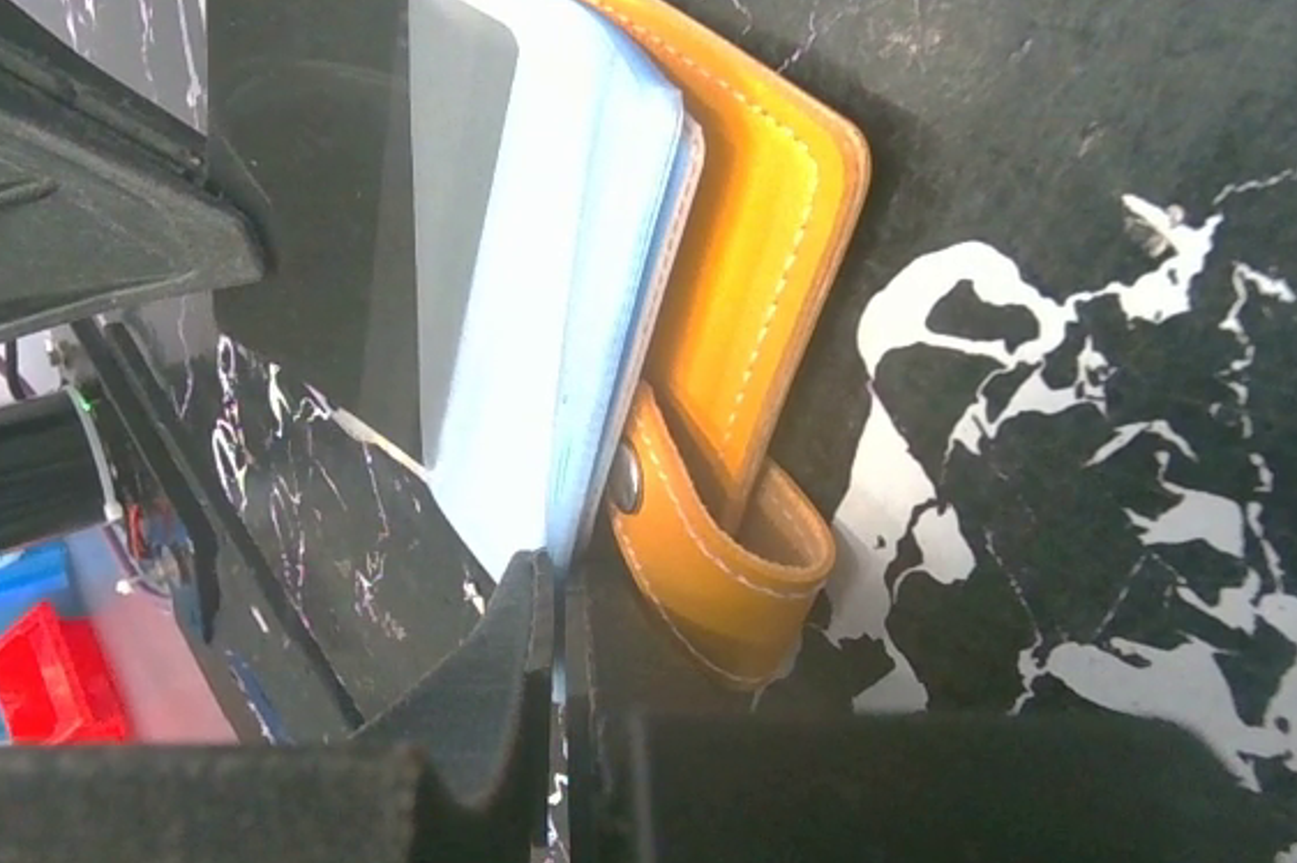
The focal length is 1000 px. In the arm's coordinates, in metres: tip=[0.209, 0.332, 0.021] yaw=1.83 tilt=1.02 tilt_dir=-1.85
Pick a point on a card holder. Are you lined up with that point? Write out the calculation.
Card holder: pixel (716, 522)
Spot straight below the gripper: (608, 553)
Offset right in the image ≈ 0.033 m
Offset up in the image ≈ 0.023 m
Image right, in the arm's axes = (cos(yaw), sin(yaw)) = (cos(1.83), sin(1.83)) = (-0.256, 0.967)
Image up, in the arm's axes = (-sin(yaw), cos(yaw)) = (-0.967, -0.256)
Move = offset right × image right + offset up × image up = 0.033 × (-0.256, 0.967) + 0.023 × (-0.967, -0.256) = (-0.031, 0.026) m
Target = tip + move = (0.209, 0.332) + (-0.031, 0.026) = (0.178, 0.358) m
Distance to move = √((-0.031)² + 0.026²) = 0.040 m
Lined up (within 0.02 m)? 0.040 ≥ 0.02, so no
